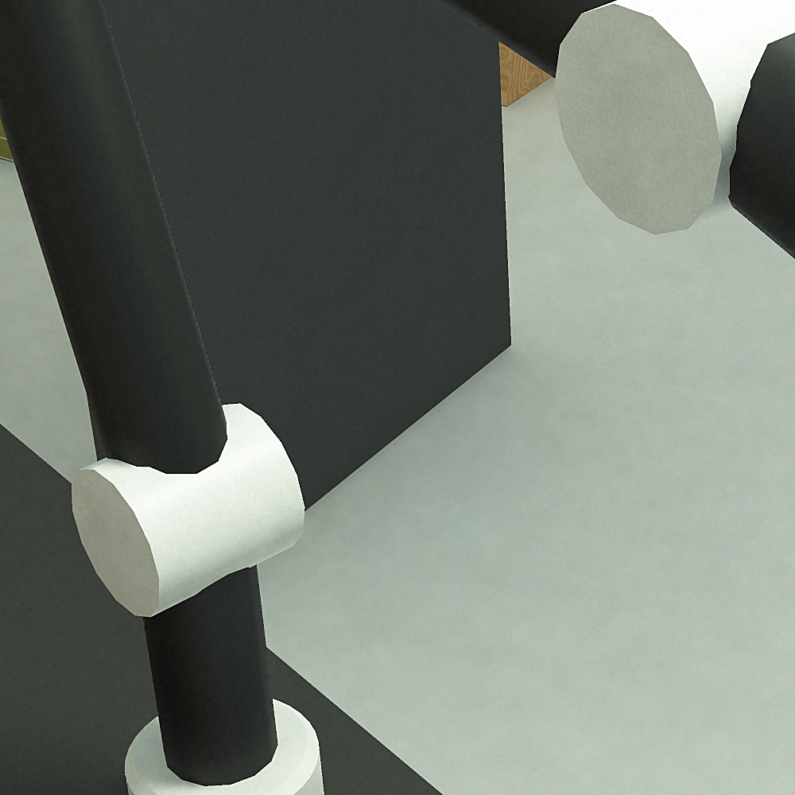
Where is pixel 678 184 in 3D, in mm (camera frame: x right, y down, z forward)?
(64, -49, 497)

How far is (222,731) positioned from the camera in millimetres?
777

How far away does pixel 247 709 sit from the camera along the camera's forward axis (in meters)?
0.779

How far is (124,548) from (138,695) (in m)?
0.177

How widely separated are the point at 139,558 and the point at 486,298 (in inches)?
63.20

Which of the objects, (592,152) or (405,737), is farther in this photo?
(405,737)

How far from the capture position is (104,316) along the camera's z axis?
711mm

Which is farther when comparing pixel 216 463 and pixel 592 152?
pixel 216 463

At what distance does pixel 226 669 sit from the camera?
0.765 metres

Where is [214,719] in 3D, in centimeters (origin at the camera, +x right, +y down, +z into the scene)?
(-6.6, 11.5, 77.5)

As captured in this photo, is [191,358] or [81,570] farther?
[81,570]

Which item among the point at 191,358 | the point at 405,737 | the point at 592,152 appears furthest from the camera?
the point at 405,737

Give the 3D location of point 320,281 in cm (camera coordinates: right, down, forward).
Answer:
(-7.3, -10.9, 204.9)

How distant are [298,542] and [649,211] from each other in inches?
63.07

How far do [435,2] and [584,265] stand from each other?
0.538 m

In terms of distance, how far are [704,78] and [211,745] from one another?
385mm

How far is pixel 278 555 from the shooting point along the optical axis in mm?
2077

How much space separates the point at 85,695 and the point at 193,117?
1003 millimetres

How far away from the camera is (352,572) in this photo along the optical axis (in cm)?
204.5

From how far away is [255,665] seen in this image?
77.5cm

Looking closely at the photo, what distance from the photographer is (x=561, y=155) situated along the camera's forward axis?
279.5 centimetres

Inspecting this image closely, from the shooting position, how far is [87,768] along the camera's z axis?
2.811 ft

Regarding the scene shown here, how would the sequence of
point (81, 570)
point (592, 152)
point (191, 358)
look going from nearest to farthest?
point (592, 152)
point (191, 358)
point (81, 570)
